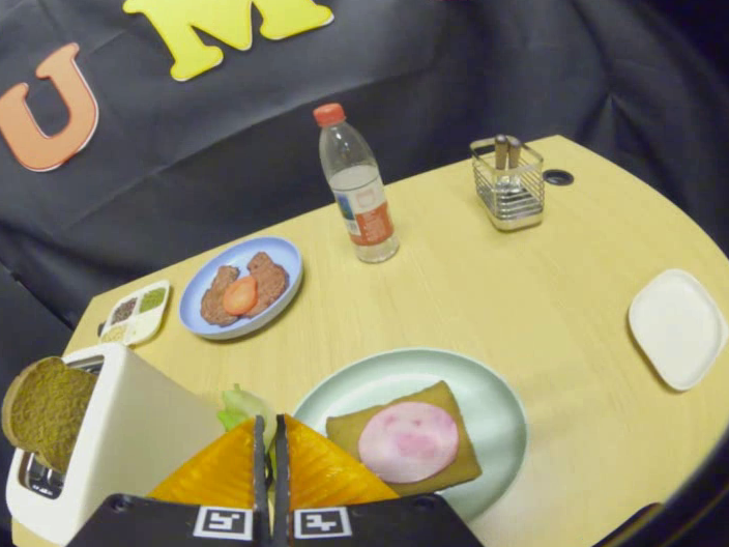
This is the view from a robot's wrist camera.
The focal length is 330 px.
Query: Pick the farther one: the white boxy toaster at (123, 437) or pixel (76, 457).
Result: the white boxy toaster at (123, 437)
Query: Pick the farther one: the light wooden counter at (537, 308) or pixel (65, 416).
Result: the light wooden counter at (537, 308)
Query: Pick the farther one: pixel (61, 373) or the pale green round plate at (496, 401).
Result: the pale green round plate at (496, 401)
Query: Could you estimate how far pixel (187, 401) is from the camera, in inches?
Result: 9 inches
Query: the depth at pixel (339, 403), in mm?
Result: 294 millimetres
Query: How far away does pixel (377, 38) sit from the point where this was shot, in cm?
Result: 52 centimetres
